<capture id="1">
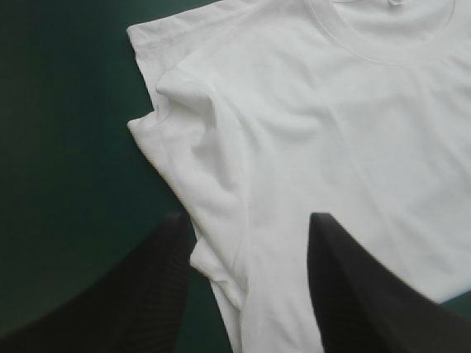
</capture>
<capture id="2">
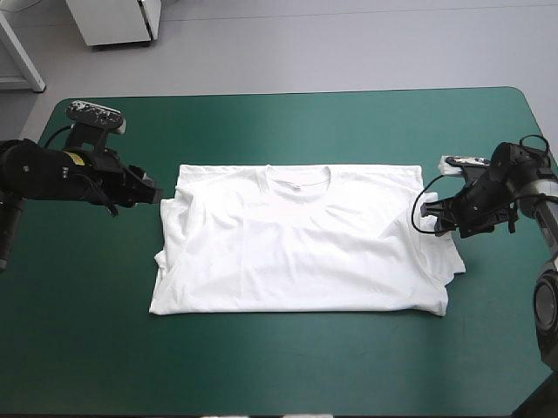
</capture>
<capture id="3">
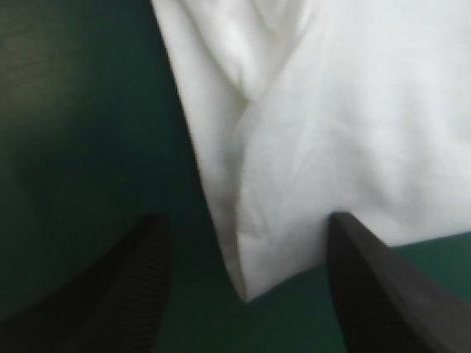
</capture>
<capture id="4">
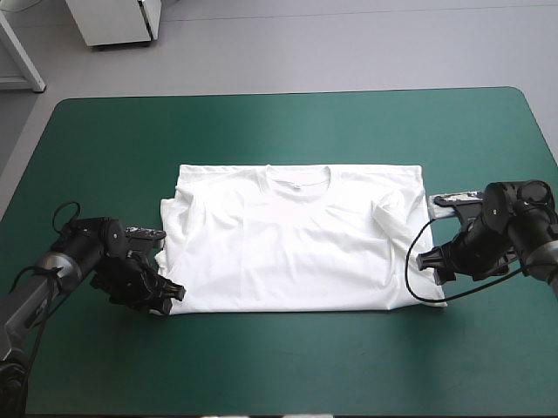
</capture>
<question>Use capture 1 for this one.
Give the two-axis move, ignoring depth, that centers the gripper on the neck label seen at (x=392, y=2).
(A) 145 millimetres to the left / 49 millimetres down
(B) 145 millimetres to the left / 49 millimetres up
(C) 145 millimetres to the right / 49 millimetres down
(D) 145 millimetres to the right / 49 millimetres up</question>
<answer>(D) 145 millimetres to the right / 49 millimetres up</answer>
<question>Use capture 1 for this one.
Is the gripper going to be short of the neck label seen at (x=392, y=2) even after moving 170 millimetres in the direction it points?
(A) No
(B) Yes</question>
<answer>(B) Yes</answer>
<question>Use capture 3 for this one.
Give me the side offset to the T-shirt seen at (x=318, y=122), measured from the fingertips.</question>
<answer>15 millimetres to the right.</answer>
